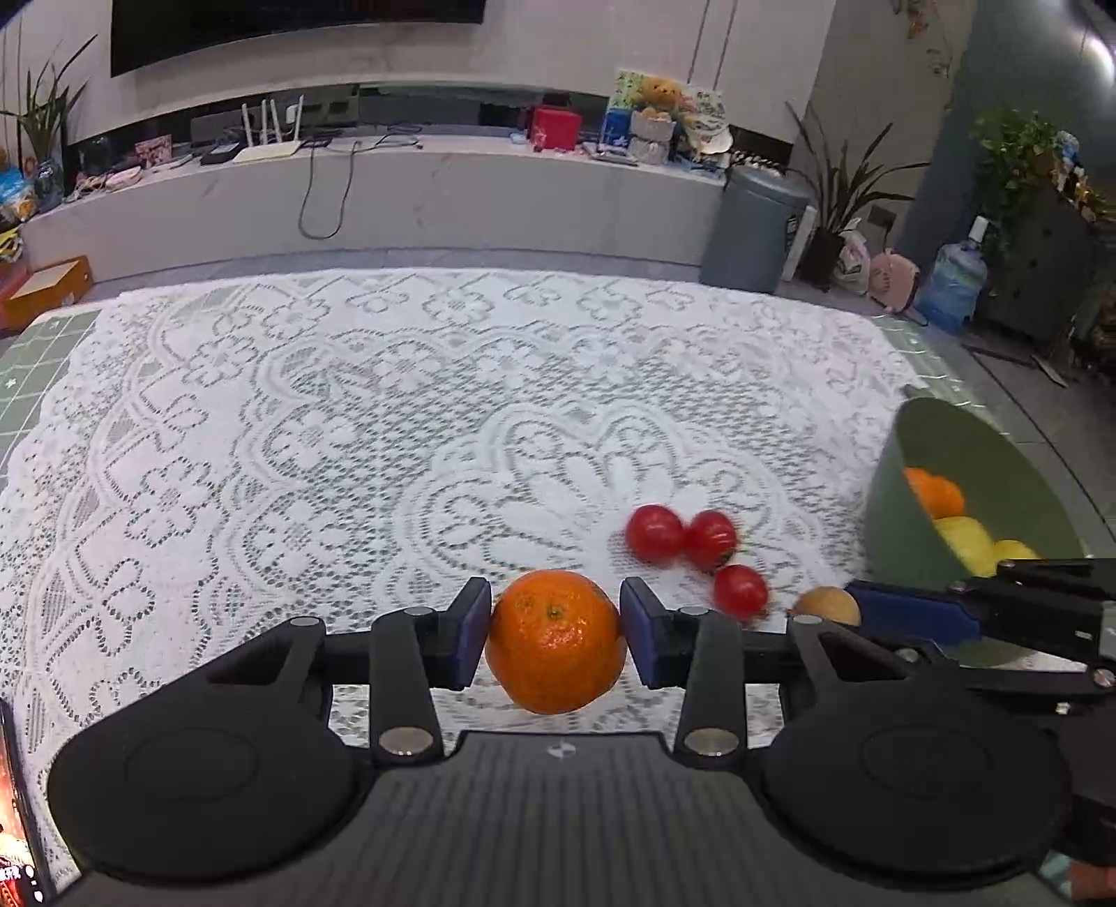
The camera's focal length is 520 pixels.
Would moving the gripper rightward in the image take it from the red tomato @ column 656, row 534 toward the potted plant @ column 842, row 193?
Answer:
yes
If the potted plant slid steadily rightward across the picture while the red tomato @ column 656, row 534 stayed put, would their side-to-side gap shrink at first?
Answer:
no
